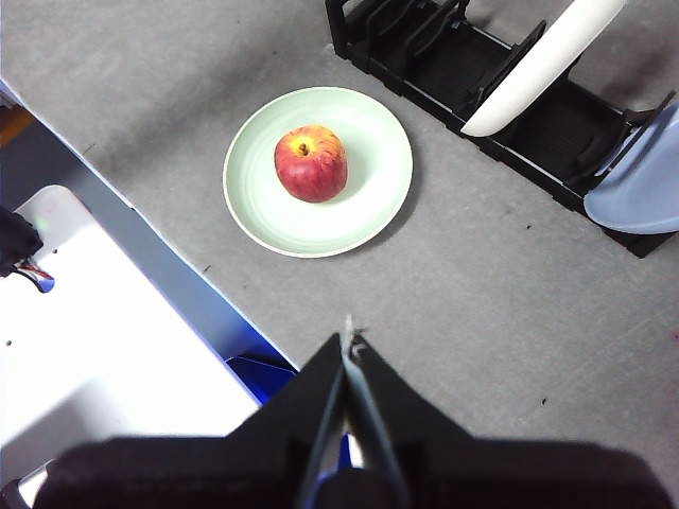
Planning a pinch grasp on the pale green dish near [291, 227]: how wide is it?
(A) 0.061 metres
(B) 0.091 metres
(C) 0.197 metres
(D) 0.133 metres
C
Do you know how wide the apple near [310, 158] is?
(A) 0.116 metres
(B) 0.195 metres
(C) 0.069 metres
(D) 0.041 metres
C
Estimate how far from the lens the pale green dish near [291, 227] is.
(A) 0.498 metres
(B) 0.235 metres
(C) 0.111 metres
(D) 0.052 metres
A
Judging from the image, how far is the apple near [310, 158] from the pale green dish near [291, 227]?
(A) 0.177 metres
(B) 0.082 metres
B
